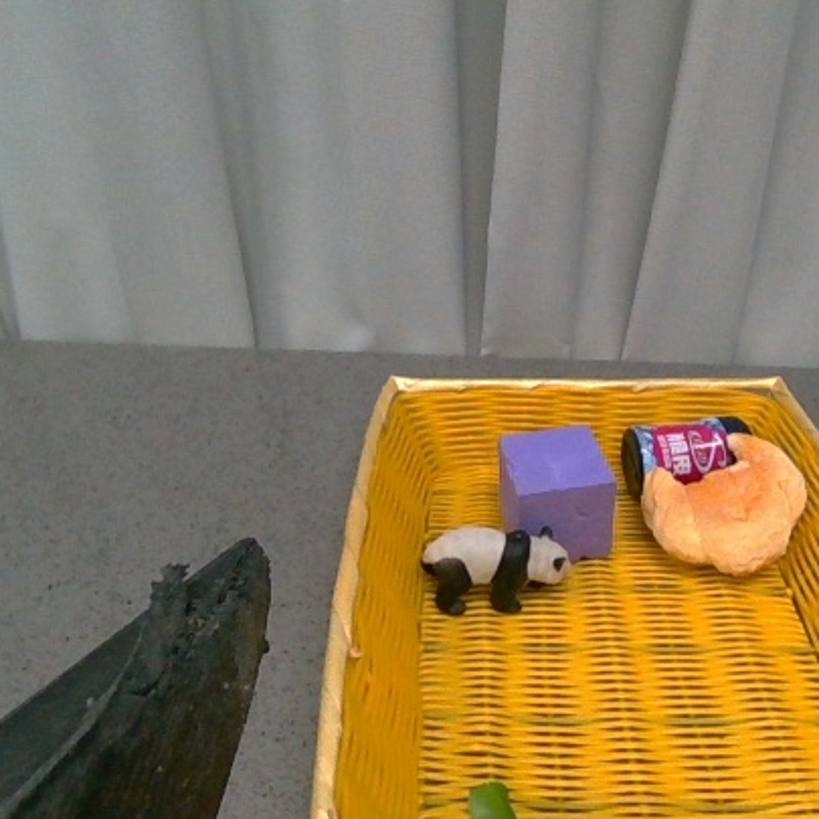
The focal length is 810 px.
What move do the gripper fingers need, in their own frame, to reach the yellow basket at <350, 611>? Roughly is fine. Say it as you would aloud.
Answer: left by nine centimetres, down by nineteen centimetres, forward by nineteen centimetres
